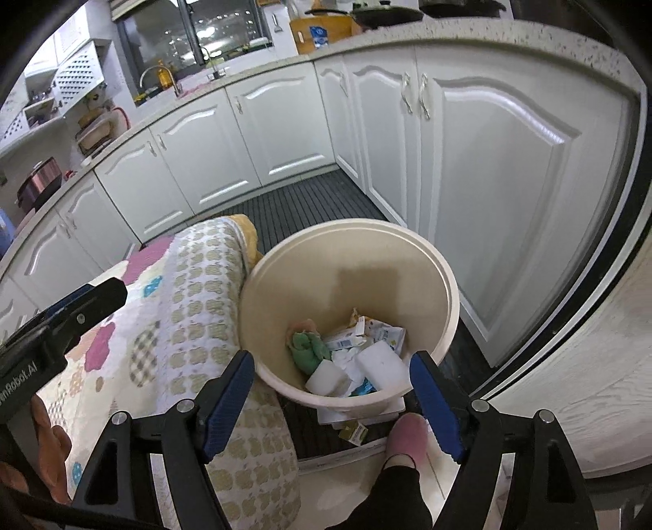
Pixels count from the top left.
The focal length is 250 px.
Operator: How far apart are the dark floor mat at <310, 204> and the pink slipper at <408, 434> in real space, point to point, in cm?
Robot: It comes to 109.9 cm.
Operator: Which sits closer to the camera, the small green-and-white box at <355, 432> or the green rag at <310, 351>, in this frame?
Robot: Looks like the green rag.
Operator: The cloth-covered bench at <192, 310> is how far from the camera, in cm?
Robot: I'd say 22.1 cm.
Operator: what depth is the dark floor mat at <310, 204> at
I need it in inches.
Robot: Depth: 48.3 in.
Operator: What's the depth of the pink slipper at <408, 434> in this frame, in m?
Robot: Roughly 0.493 m.
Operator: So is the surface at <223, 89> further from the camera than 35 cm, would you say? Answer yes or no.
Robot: yes
